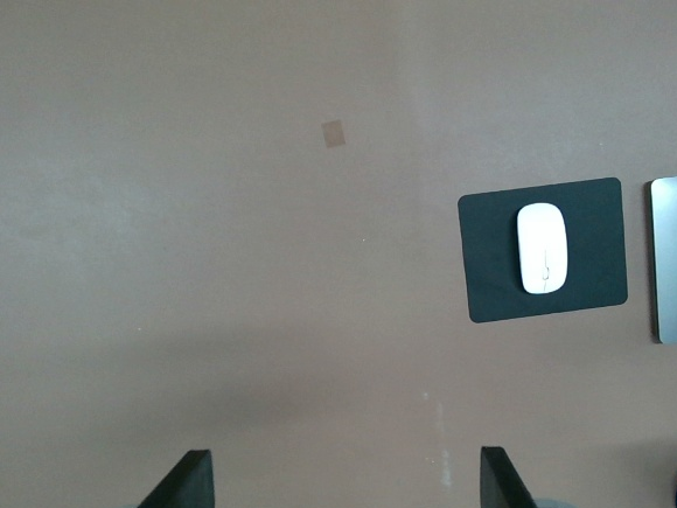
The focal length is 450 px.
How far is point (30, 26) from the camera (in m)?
0.524
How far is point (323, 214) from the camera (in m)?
0.560
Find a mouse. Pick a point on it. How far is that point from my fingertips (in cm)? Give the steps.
Where the fingertips would meet: at (348, 456), depth ≈ 16.4 cm
Mouse: at (541, 224), depth ≈ 56.1 cm
Forward = object depth − fingertip depth = 56.1 − 16.4 = 39.7 cm
Right of the fingertips ≈ 21.4 cm
Down from the fingertips ≈ -13.7 cm
Distance = √(forward² + right² + down²) = √(39.7² + 21.4² + (-13.7)²) = 47.1 cm
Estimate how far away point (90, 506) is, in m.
0.603
